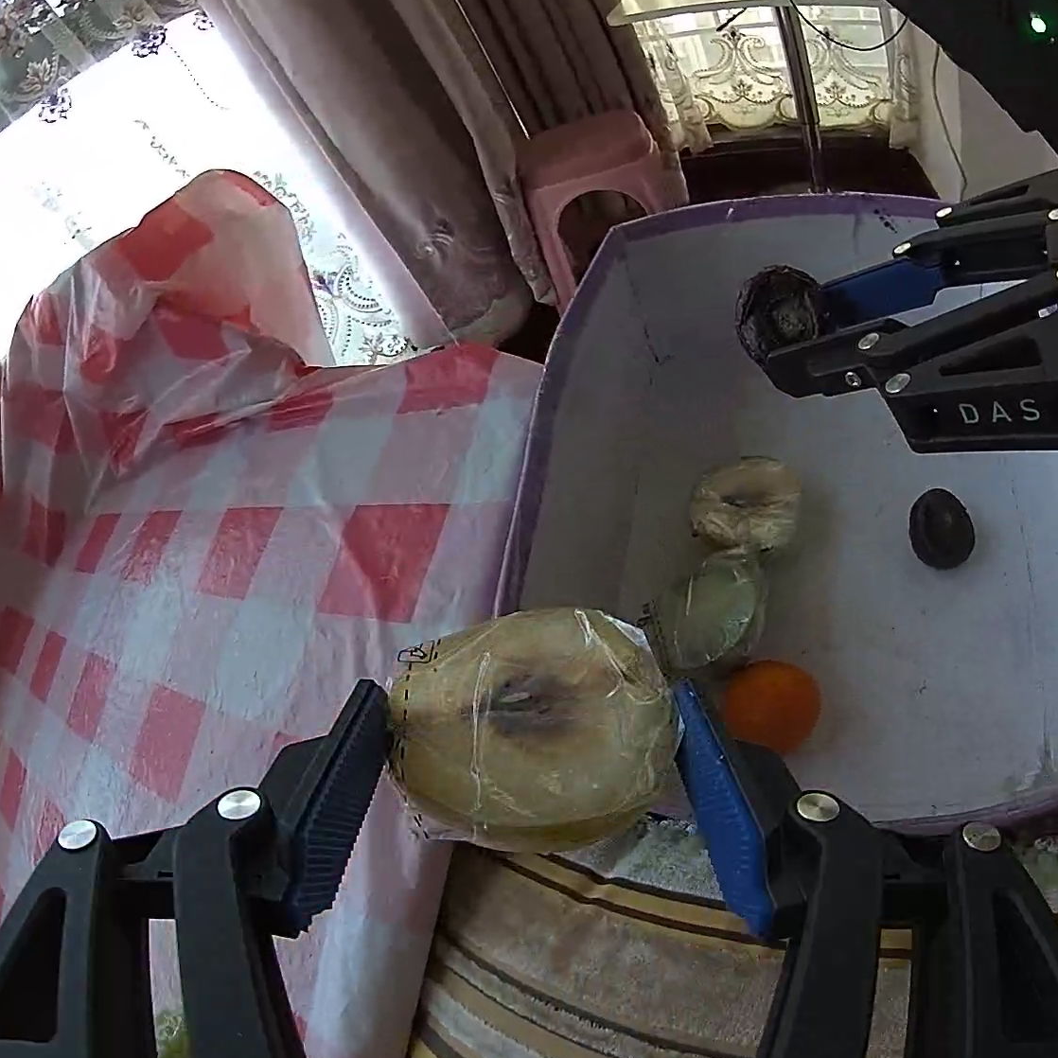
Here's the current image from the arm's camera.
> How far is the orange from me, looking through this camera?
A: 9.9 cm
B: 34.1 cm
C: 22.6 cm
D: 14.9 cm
C: 22.6 cm
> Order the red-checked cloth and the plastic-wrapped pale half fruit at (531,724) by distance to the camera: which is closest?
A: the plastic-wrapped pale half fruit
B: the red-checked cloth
A: the plastic-wrapped pale half fruit
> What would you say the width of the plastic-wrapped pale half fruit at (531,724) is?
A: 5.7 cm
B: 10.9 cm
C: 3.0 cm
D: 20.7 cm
A: 5.7 cm
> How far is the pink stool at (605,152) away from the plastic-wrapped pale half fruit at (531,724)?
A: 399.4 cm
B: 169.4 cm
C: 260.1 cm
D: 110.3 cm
D: 110.3 cm
